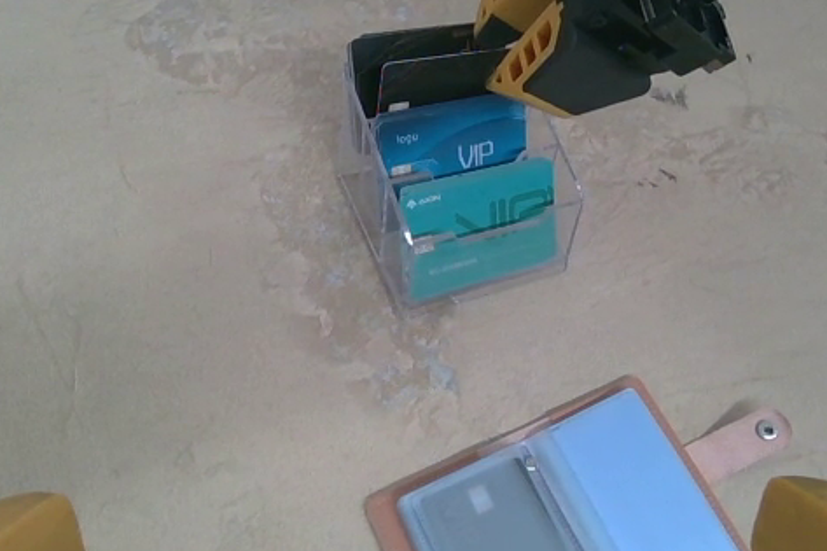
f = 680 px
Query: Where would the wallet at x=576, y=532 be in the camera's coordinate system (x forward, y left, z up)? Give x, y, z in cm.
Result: 30.3, -7.7, -12.0
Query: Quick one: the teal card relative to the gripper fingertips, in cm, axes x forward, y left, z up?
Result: 25.8, -5.4, 6.8
